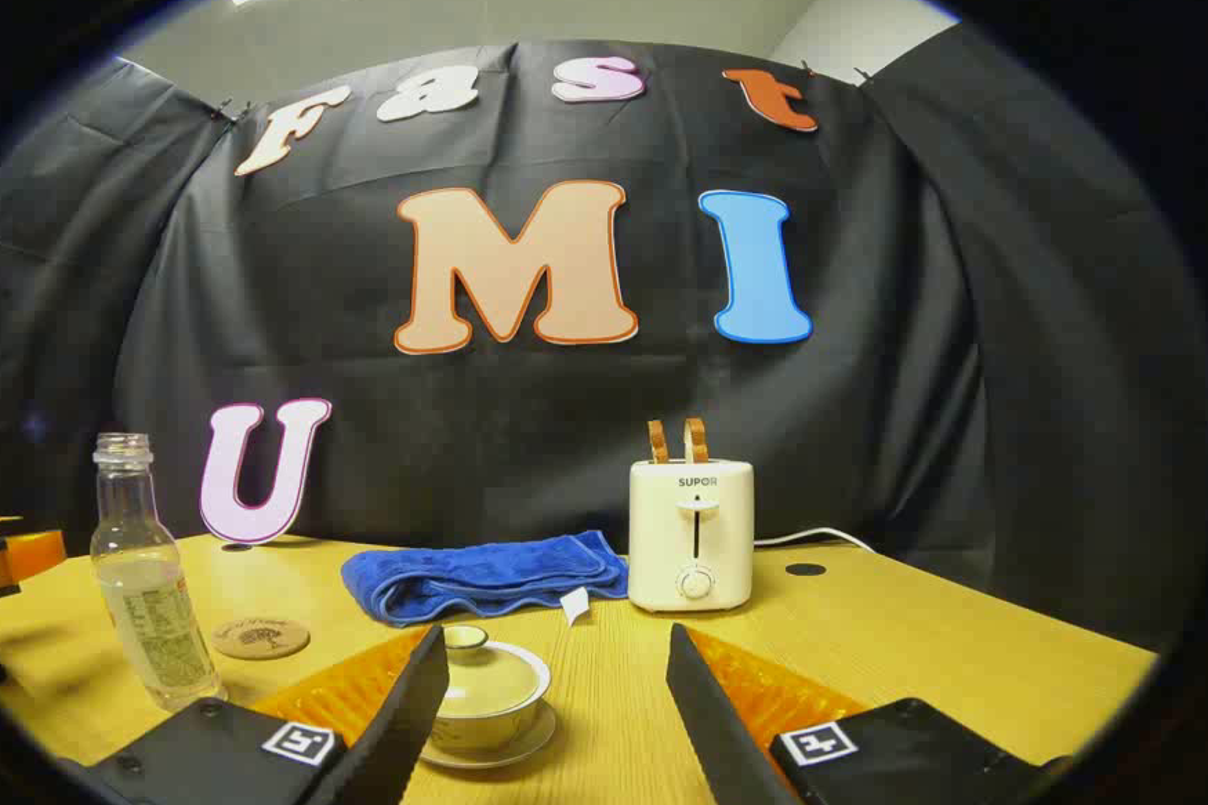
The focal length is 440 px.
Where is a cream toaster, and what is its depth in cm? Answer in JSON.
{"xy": [692, 532], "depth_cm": 43.1}
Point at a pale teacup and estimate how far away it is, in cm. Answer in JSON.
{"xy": [486, 695], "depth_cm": 18.5}
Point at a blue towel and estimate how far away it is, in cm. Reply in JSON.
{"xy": [482, 573], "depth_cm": 50.8}
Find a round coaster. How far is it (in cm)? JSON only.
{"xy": [261, 637], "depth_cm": 30.2}
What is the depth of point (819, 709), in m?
0.078
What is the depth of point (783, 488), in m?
0.677
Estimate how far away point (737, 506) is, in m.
0.428
